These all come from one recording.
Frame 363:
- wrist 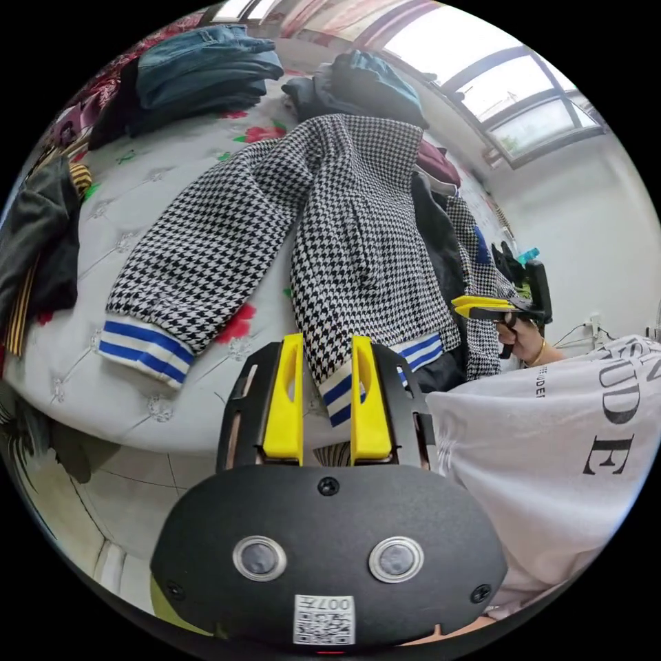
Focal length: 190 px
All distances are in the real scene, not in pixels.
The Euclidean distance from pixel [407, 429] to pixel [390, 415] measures 0.9 centimeters.
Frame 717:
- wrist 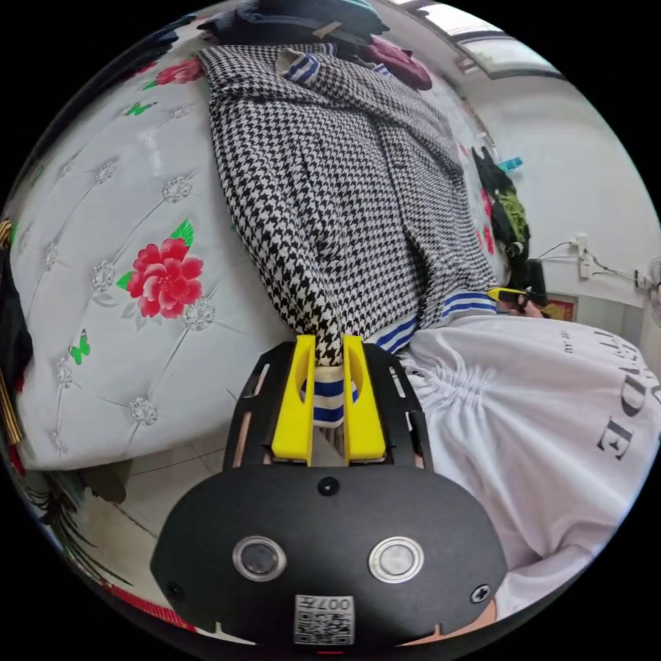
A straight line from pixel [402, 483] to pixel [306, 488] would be 2.8 centimeters long.
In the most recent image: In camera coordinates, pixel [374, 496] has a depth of 4.2 centimeters.
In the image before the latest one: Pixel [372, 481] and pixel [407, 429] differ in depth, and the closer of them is pixel [372, 481].
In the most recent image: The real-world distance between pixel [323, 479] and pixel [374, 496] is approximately 1.6 centimeters.
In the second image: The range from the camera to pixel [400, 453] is 6.0 centimeters.
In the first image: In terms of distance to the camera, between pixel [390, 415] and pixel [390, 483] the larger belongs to pixel [390, 415].
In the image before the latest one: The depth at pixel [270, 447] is 6.1 centimeters.
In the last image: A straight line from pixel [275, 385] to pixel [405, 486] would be 6.6 centimeters long.
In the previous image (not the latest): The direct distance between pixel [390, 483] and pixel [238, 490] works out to 4.5 centimeters.
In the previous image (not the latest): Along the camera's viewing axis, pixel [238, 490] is 4.1 centimeters out.
